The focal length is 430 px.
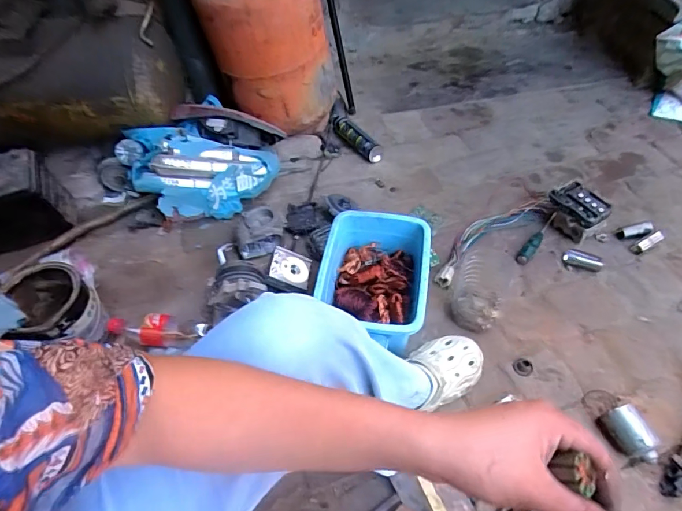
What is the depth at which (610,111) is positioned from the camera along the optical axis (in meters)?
1.252

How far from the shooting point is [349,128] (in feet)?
4.122

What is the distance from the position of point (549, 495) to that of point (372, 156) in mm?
1024

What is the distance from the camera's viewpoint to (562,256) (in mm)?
961

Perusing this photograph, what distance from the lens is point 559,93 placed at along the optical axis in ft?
4.323

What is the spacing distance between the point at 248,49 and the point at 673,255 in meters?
1.065

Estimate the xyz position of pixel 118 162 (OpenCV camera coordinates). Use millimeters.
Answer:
(-593, -249, 1146)

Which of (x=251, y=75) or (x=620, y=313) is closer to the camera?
(x=620, y=313)

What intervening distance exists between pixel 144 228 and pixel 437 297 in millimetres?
739

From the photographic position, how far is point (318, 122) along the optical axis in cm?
124.4

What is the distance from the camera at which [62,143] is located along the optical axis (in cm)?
116.8

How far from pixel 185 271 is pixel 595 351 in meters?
0.890

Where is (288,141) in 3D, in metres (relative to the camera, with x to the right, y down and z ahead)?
(-0.150, -0.322, 1.219)

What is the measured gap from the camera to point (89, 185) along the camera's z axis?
118.2cm

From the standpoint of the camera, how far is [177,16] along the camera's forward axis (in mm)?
1136

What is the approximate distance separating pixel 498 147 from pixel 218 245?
2.614 ft

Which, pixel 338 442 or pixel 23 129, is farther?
pixel 23 129

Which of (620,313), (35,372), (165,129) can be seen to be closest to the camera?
(35,372)

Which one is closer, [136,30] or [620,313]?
[620,313]

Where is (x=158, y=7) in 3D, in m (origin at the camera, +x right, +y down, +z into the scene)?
(-0.481, -0.654, 1.135)

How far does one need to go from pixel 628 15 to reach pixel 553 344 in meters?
1.099

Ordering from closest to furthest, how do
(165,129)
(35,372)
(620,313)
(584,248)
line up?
(35,372) → (620,313) → (584,248) → (165,129)

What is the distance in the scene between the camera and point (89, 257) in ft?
3.450
